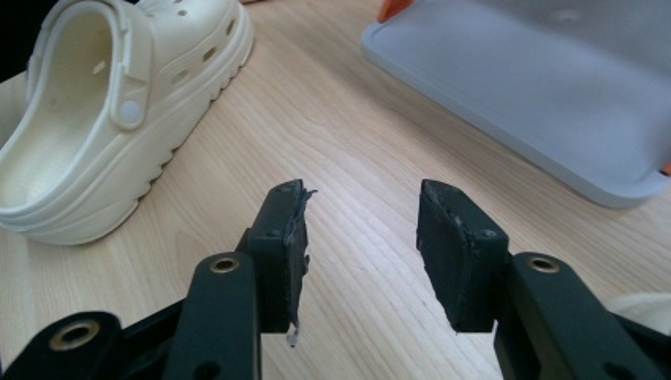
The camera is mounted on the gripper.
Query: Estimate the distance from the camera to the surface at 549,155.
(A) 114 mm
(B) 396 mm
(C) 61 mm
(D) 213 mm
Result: D
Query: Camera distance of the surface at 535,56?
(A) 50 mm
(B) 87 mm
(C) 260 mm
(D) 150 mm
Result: C
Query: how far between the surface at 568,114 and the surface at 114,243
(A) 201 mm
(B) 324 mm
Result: B
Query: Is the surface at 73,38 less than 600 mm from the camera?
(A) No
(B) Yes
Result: B
